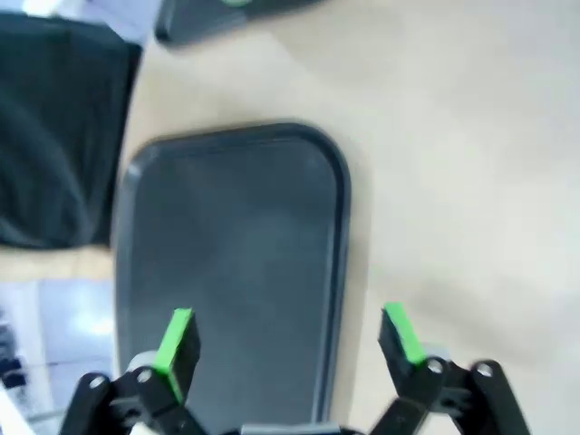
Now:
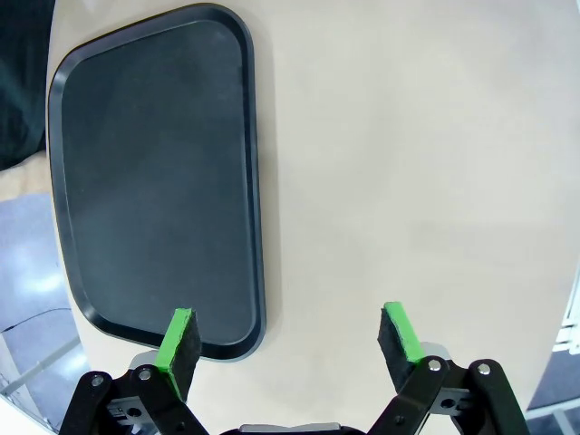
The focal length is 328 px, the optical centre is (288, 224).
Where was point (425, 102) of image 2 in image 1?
[534, 264]
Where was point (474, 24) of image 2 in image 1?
out of view
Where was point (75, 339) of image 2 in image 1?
hidden
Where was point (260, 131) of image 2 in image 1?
[348, 281]
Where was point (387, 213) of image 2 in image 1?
hidden
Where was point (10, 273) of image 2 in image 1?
[67, 311]
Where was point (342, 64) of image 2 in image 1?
[449, 214]
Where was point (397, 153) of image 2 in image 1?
[496, 322]
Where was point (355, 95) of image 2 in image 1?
[460, 252]
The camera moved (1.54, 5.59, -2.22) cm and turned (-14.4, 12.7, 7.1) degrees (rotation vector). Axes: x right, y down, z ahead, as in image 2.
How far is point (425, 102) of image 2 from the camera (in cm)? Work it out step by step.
In image 1: (534, 264)
Lens distortion: too large to triangulate
Depth by eye ~ 23.0 cm
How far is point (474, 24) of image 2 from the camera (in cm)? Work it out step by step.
In image 1: out of view, so can't triangulate
Depth by eye ~ 20.3 cm
